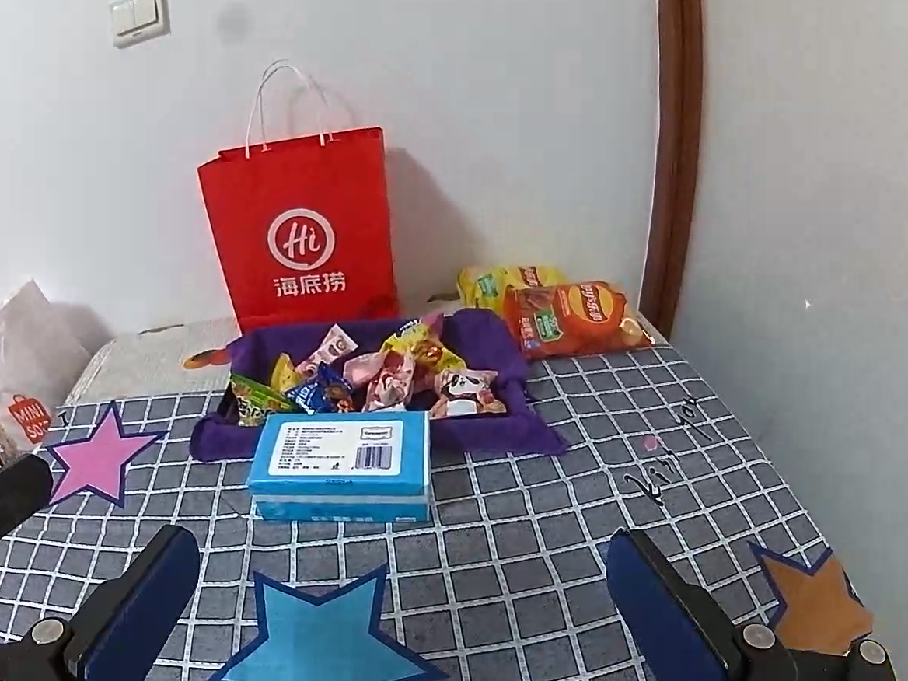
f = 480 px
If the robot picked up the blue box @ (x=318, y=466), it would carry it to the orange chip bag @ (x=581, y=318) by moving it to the right in the frame.
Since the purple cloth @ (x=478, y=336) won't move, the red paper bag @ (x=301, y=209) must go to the right in the image to meet it.
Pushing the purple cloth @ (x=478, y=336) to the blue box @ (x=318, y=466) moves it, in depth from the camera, closer
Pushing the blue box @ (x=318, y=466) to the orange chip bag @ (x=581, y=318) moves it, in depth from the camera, farther
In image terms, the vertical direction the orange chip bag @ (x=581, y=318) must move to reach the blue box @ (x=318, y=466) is down.
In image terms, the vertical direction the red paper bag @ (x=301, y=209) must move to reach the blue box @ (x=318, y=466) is down.
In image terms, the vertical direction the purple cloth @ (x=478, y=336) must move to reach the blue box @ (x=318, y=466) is down.
